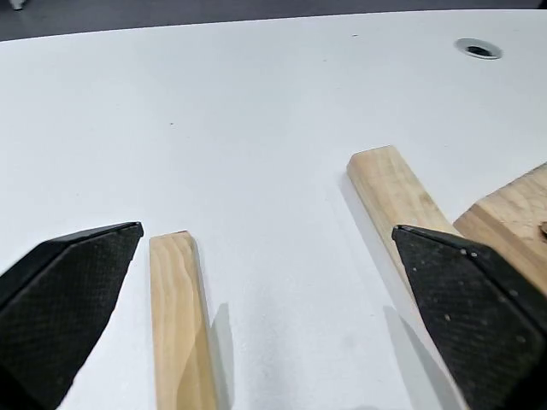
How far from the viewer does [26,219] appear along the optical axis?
0.190 m

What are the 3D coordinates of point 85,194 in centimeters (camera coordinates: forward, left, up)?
(20.4, 14.7, 1.9)

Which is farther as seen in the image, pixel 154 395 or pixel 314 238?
pixel 314 238

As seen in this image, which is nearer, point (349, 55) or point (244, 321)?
point (244, 321)

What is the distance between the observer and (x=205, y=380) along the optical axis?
127 millimetres

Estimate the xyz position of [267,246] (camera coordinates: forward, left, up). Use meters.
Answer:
(0.178, 0.003, -0.020)

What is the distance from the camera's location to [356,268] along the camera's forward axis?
16.9cm

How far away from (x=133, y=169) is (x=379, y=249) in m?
0.206

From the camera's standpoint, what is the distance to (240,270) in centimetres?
16.8

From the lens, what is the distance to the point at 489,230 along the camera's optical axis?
16.3 cm

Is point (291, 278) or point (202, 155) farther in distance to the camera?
point (202, 155)

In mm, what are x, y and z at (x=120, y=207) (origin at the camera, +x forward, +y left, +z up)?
(197, 115, 8)

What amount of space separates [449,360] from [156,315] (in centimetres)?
13.2

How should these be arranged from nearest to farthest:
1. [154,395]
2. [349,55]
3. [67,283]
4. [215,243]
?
[67,283]
[154,395]
[215,243]
[349,55]

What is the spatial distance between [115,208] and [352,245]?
177 mm

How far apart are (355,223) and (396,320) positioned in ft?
0.226

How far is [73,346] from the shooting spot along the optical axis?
2.41 inches

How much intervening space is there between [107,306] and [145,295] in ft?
0.297

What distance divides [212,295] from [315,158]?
14.3cm

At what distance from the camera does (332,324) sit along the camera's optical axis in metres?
0.149

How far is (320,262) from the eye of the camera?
0.563 ft

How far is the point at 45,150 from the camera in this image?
23.1 cm

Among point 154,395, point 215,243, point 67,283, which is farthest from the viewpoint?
point 215,243
